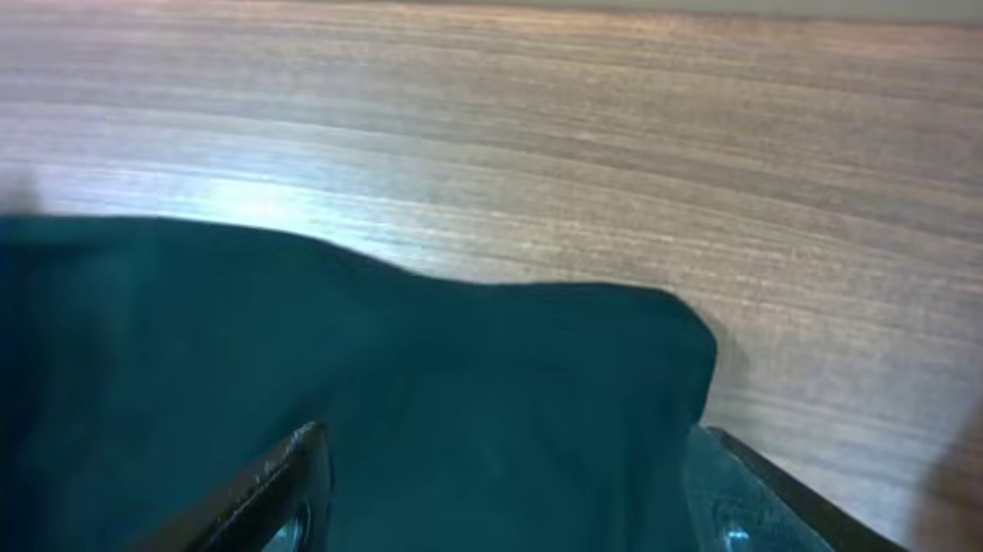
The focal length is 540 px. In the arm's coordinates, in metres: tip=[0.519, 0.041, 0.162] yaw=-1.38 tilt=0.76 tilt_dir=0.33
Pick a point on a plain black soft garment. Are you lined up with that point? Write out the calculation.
Plain black soft garment: at (505, 396)
Going straight down, the gripper lands at: (565, 439)
Error right in the picture ~ -0.030 m
Error up in the picture ~ 0.021 m
Picture right, in the arm's axes = (cos(yaw), sin(yaw)) = (cos(-1.38), sin(-1.38)) = (0.190, -0.982)
Picture up, in the arm's axes = (-sin(yaw), cos(yaw)) = (0.982, 0.190)
Move = error right * picture right + error up * picture up = -0.030 * (0.190, -0.982) + 0.021 * (0.982, 0.190) = (0.015, 0.033) m
New position = tip + move = (0.519, 0.041) + (0.015, 0.033) = (0.534, 0.074) m
Length of the move = sqrt(0.015**2 + 0.033**2) = 0.036 m
Lined up (within 0.02 m)? 0.036 >= 0.02, so no
